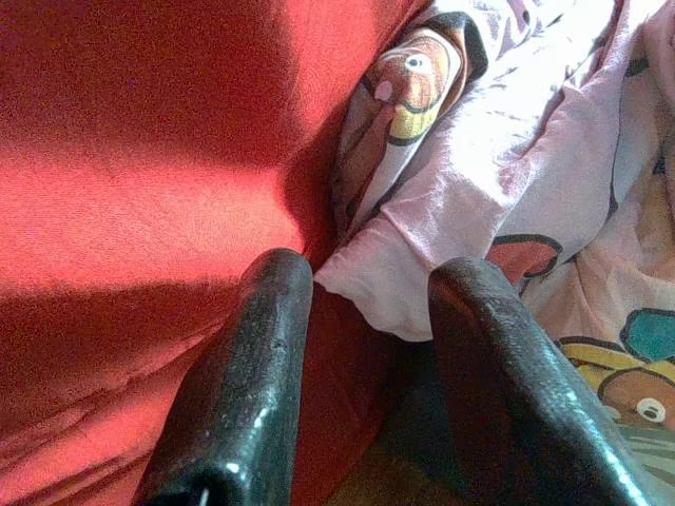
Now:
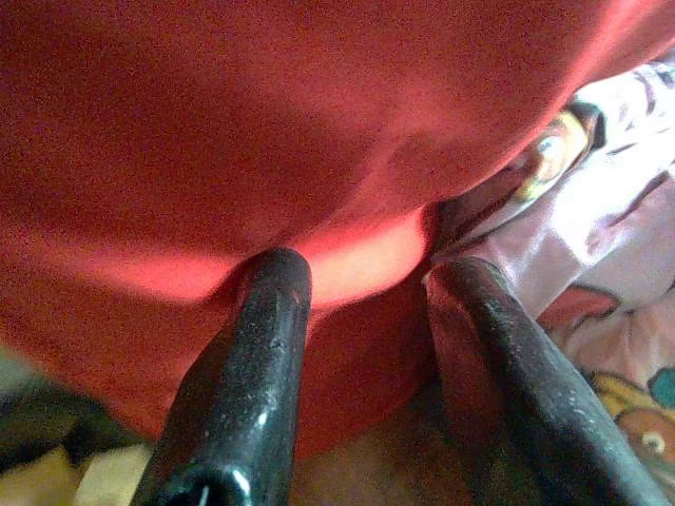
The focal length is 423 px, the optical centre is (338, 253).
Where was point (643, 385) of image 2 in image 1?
[617, 340]
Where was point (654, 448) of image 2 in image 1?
[652, 417]
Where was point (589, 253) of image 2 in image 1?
[505, 194]
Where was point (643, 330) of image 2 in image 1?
[596, 274]
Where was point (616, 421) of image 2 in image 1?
[600, 395]
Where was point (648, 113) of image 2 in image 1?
[521, 28]
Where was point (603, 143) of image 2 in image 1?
[484, 66]
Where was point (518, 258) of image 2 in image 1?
[422, 221]
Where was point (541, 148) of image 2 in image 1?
[405, 69]
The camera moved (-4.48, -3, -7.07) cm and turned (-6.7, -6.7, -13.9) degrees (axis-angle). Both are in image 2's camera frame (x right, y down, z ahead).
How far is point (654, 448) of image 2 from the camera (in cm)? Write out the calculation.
Match in image 1: (652, 417)
Lens distortion: small
Without the rotation = (652, 417) rotated by (6.7, 6.7, 13.9) degrees = (670, 453)
Parallax in x = 670 - 654 = 16 px
Pixels from centre = 670 - 338 = 332 px
Depth = (focal length * move right - pixels from centre * move ahead) / parallax = (423 * (-4.48) - 332 * (-7.07)) / 16 = (-1895.04 - (-2347.24)) / 16 = 452.2 / 16 = 28.3 cm
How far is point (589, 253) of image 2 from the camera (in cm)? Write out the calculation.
Match in image 1: (505, 194)
Lens distortion: small
Without the rotation = (505, 194) rotated by (6.7, 6.7, 13.9) degrees = (585, 190)
Parallax in y = 190 - 253 = -63 px
Pixels from centre = 190 - 253 = -63 px
Depth = (focal length * move down - pixels from centre * move ahead) / parallax = (423 * (-3) - (-63) * (-7.07)) / (-63) = (-1269 - 445.41) / (-63) = -1714.41 / (-63) = 27.2 cm
